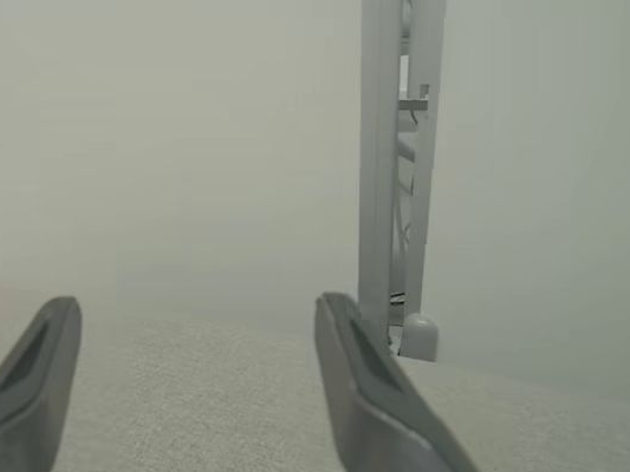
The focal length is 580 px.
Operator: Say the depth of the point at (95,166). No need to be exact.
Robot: Approximately 77 cm.
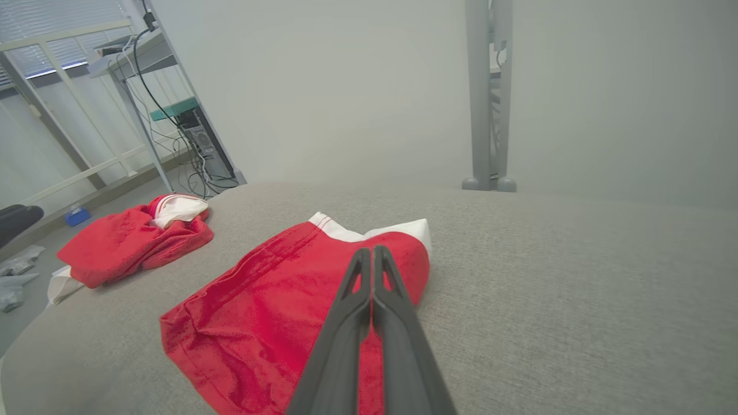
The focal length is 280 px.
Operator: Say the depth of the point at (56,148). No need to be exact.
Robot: Approximately 188 cm.
